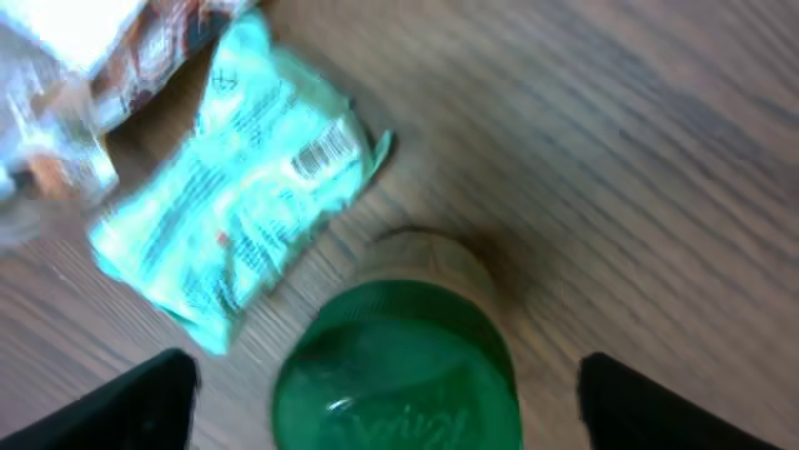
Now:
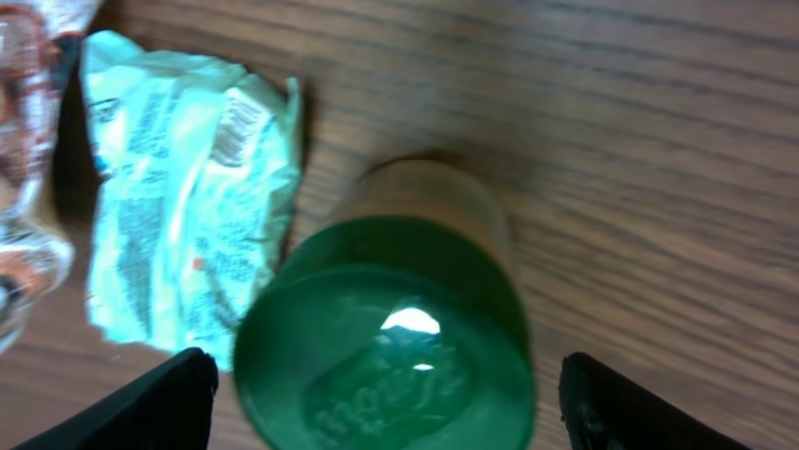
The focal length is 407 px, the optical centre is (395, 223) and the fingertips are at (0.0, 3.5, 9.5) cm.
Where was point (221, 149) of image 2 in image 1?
[304, 161]
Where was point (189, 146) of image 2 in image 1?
[280, 146]
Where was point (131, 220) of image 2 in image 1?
[196, 181]
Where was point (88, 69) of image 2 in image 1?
[223, 45]
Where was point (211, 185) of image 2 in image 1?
[275, 182]
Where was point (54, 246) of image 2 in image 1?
[95, 166]
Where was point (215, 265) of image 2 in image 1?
[238, 246]
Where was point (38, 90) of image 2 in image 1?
[171, 41]
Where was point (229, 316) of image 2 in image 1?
[226, 295]
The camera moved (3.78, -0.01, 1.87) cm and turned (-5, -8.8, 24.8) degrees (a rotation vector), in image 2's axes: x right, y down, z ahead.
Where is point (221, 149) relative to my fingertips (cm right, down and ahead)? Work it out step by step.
Match in image 1: (304, 161)
Lens distortion: small
With the camera's turn undone = (304, 161) rotated by (5, 8.8, -24.8) degrees = (341, 158)
Disparity in x = 341 − 221 = 120 px
Pixels from centre = 341 − 395 = -54 px
Depth = (focal length × move right − pixels from centre × move ahead) / disparity = (407 × 3.78 − (-54) × 1.87) / 120 = (1538.46 − (-100.98)) / 120 = 1639.44 / 120 = 13.7 cm
Right of the camera = (x − centre x) × depth / focal length = (221 − 395) × 13.7 / 407 = -5.9 cm
Down from the camera = (y − centre y) × depth / focal length = (149 − 223) × 13.7 / 407 = -2.5 cm
Offset = (right, down, depth) − fingertips = (-5.9, -2.5, 13.7) − (0.0, 3.5, 9.5) = (-5.9, -6.0, 4.2) cm
Between the fingers? no
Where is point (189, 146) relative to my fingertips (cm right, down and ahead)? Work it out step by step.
Match in image 1: (280, 146)
Lens distortion: small
With the camera's turn undone = (280, 146) rotated by (5, 8.8, -24.8) degrees = (314, 155)
Disparity in x = 314 − 189 = 125 px
Pixels from centre = 314 − 395 = -81 px
Depth = (focal length × move right − pixels from centre × move ahead) / disparity = (407 × 3.78 − (-81) × 1.87) / 125 = (1538.46 − (-151.47)) / 125 = 1689.93 / 125 = 13.5 cm
Right of the camera = (x − centre x) × depth / focal length = (189 − 395) × 13.5 / 407 = -6.8 cm
Down from the camera = (y − centre y) × depth / focal length = (146 − 223) × 13.5 / 407 = -2.6 cm
Offset = (right, down, depth) − fingertips = (-6.8, -2.6, 13.5) − (0.0, 3.5, 9.5) = (-6.8, -6.1, 4.0) cm
Between the fingers? no
